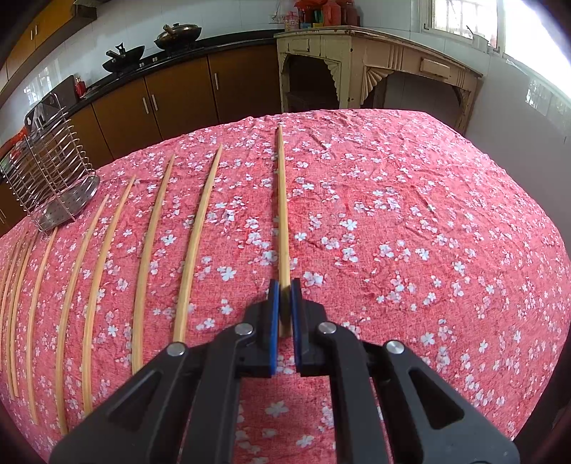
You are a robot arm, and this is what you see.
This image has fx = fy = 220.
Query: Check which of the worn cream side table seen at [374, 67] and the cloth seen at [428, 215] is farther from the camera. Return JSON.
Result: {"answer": "worn cream side table"}
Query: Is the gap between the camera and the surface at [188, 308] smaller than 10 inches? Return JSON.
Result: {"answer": true}
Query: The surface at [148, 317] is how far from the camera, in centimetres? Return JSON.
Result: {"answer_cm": 11.3}
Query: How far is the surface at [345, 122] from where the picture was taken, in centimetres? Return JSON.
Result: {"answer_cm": 28.6}
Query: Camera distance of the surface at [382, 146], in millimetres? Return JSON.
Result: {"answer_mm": 244}
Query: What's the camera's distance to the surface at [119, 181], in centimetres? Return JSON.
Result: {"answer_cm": 21.8}
